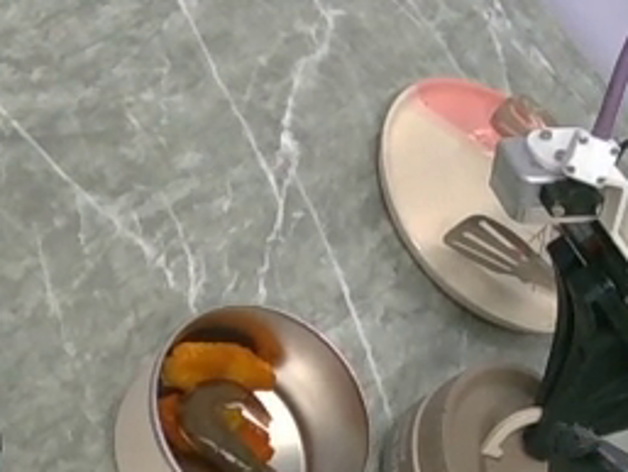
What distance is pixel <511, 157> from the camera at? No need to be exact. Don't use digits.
forty-three centimetres
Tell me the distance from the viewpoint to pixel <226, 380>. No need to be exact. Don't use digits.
forty-nine centimetres
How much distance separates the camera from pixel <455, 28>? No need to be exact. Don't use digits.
eighty centimetres
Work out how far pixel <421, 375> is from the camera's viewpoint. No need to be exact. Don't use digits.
fifty-nine centimetres
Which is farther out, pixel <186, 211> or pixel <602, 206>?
pixel <186, 211>
